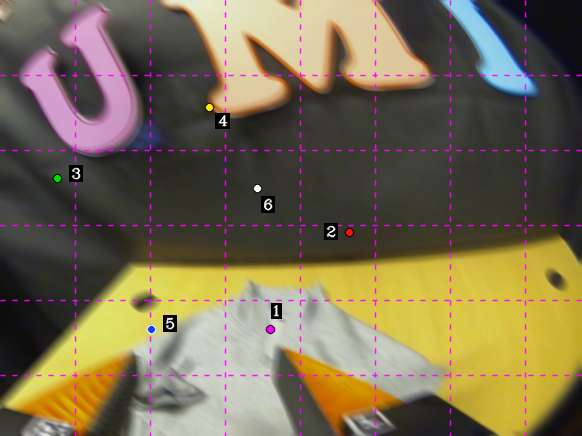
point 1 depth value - 40.2 centimetres
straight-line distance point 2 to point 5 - 42.6 centimetres
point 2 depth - 51.2 centimetres
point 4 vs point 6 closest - Point 4
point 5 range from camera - 43.9 centimetres
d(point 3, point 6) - 45.5 centimetres
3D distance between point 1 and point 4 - 41.7 centimetres
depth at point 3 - 46.1 centimetres
